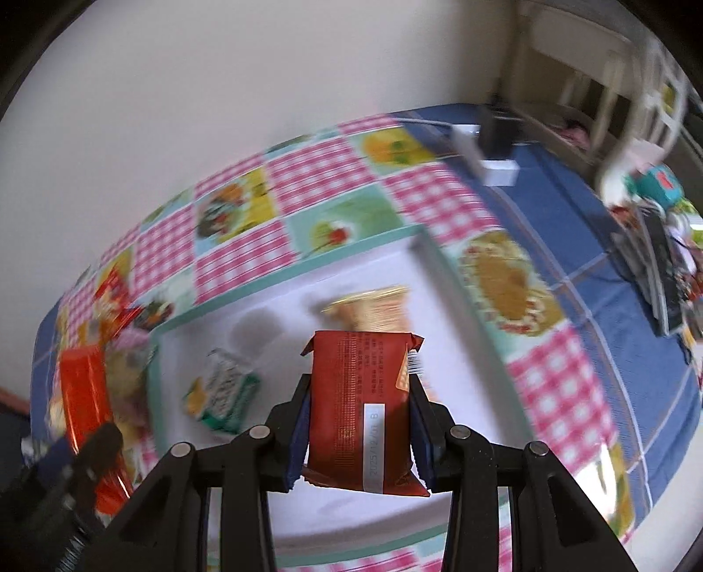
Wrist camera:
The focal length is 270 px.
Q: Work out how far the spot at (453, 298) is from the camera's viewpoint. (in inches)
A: 8.5 inches
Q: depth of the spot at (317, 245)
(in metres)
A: 0.271 metres
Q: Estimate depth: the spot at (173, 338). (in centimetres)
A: 23.8 centimetres
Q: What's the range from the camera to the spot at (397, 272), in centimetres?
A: 24.1 centimetres
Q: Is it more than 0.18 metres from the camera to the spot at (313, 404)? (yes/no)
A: no
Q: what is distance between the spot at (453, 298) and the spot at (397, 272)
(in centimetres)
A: 5.6 centimetres
